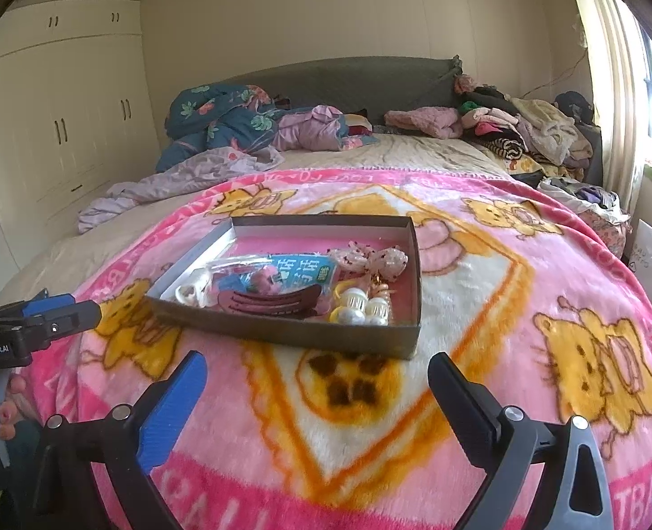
the spot at <201, 72> depth value: 1.944 m
the spot at <424, 179> distance to camera: 0.669 m
true distance the spot at <114, 121> to the spot at <424, 179>: 2.700 m
farther item, the spot at <323, 367> vs the spot at <383, 217>: the spot at <383, 217>
depth reading for the spot at <276, 452>: 0.168 m
closer to viewer the spot at <114, 121> vs the spot at <294, 189>: the spot at <294, 189>
